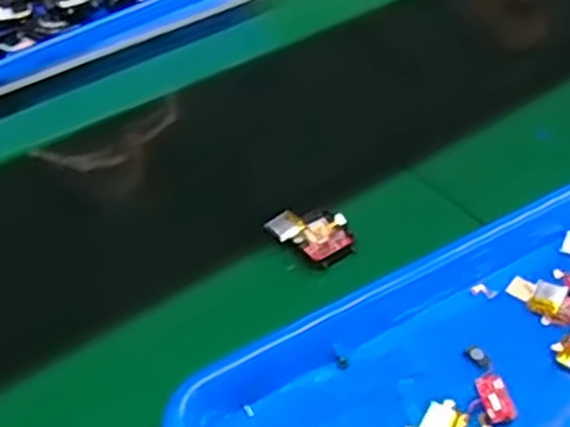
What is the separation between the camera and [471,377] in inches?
16.98

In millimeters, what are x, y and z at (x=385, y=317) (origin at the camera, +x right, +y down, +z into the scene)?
(62, 62, 468)

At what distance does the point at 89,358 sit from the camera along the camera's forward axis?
0.538 metres

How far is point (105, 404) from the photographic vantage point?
0.538m

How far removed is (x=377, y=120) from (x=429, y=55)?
0.529ft

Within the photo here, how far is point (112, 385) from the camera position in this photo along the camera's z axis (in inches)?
21.30

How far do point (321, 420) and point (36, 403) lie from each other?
7.79 inches

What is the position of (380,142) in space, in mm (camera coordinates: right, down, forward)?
(189, -139, 1507)

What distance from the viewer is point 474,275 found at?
489mm

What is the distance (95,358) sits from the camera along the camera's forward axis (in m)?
0.539

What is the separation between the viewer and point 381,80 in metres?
1.470

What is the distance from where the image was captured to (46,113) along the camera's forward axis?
73.0cm

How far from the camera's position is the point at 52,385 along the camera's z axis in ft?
1.726

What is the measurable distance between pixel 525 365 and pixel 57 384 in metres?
0.295

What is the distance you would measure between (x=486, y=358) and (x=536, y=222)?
0.412 feet

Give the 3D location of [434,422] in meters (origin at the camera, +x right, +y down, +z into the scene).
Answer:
(0.081, 0.111, 0.413)

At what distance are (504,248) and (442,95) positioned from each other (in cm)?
101.8

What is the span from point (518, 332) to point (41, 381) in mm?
300
